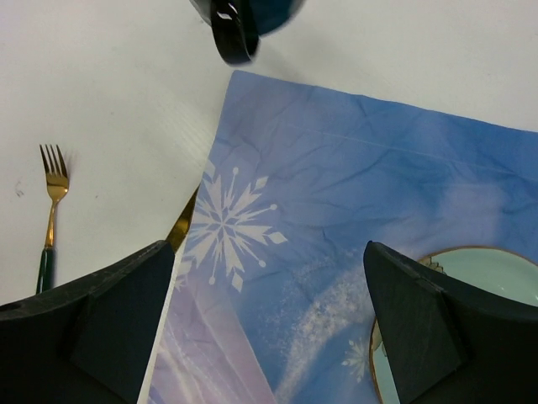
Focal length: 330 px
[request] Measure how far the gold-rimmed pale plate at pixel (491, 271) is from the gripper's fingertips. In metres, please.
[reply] approx. 0.282 metres
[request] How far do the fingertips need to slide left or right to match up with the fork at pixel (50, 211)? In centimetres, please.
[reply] left: 22.7 centimetres
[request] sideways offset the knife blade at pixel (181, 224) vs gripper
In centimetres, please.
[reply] left: 8.8 centimetres
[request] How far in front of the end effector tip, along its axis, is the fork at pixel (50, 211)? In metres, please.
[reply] approx. 0.134 metres
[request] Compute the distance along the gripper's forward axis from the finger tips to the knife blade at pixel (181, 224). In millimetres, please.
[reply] approx. 121 millimetres
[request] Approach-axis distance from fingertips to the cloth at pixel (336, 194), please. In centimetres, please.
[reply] approx. 14.4 centimetres
